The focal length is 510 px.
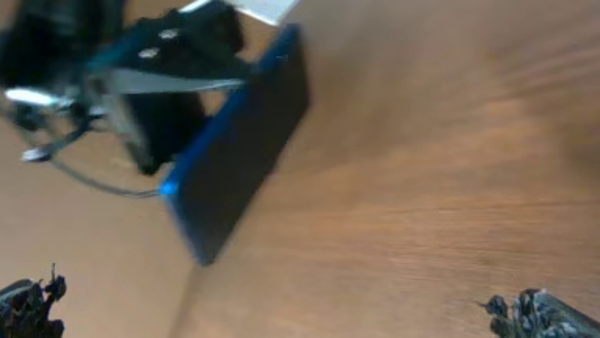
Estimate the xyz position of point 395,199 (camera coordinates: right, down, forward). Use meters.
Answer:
(0.076, 0.023, 0.411)

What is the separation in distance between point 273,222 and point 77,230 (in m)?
0.471

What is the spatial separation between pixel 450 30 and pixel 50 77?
31.9 centimetres

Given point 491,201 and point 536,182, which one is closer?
point 536,182

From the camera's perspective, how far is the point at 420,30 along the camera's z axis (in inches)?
18.68

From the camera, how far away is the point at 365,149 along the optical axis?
1.620 feet

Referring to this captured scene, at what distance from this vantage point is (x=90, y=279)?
940mm

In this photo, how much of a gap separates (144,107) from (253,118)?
0.262 ft

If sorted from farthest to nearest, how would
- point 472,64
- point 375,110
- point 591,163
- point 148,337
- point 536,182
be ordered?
point 148,337
point 375,110
point 472,64
point 536,182
point 591,163

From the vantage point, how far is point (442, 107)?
395mm

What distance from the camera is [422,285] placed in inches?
13.52

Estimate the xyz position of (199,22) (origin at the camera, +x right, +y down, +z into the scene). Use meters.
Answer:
(-0.064, -0.094, 0.317)

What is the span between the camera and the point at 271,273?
60.4cm

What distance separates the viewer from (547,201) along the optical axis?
273mm

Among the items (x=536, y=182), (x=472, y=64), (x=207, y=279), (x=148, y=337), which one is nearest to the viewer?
(x=536, y=182)

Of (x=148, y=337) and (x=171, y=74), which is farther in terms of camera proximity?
(x=148, y=337)

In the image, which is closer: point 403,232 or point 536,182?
point 536,182

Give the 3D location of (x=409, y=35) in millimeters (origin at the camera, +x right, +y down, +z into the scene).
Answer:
(107, -131, 492)

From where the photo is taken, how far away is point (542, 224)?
270mm

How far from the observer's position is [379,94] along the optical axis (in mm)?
507

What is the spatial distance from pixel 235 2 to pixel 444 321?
0.929 m

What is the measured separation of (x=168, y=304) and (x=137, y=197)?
0.210 metres

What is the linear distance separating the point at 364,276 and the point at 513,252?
152mm
